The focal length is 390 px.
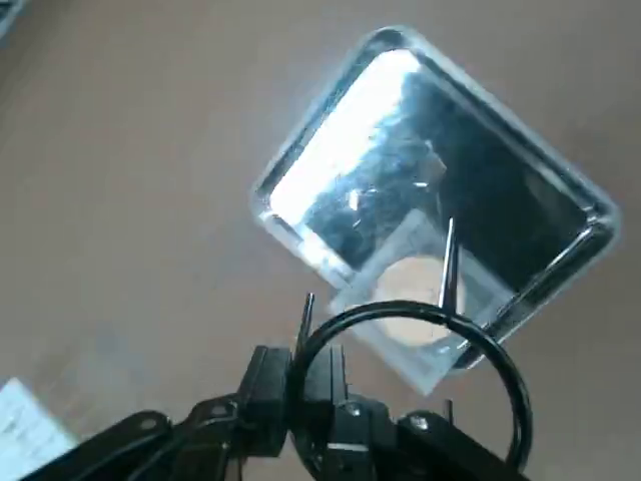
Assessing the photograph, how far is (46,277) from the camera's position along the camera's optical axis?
18.23 inches

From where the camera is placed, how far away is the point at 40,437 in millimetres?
518

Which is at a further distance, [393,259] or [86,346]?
[86,346]

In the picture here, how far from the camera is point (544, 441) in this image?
1.262 feet

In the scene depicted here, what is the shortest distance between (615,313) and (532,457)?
17.0 centimetres

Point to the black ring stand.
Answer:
[420,351]

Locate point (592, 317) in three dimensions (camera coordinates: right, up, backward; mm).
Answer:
(244, -66, -349)

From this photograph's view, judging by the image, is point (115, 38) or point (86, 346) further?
point (86, 346)

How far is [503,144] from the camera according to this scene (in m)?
0.330

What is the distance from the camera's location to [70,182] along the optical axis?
426 millimetres

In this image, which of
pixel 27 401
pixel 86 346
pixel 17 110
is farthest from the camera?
pixel 27 401

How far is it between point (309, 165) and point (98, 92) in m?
0.235

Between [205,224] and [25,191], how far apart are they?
0.226 meters

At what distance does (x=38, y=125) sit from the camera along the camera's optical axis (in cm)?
41.8

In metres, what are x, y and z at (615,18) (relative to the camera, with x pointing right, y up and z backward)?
(0.224, 0.174, -0.296)

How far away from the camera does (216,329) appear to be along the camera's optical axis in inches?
16.95

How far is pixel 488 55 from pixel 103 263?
44.5 cm

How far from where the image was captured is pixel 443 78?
32.8cm
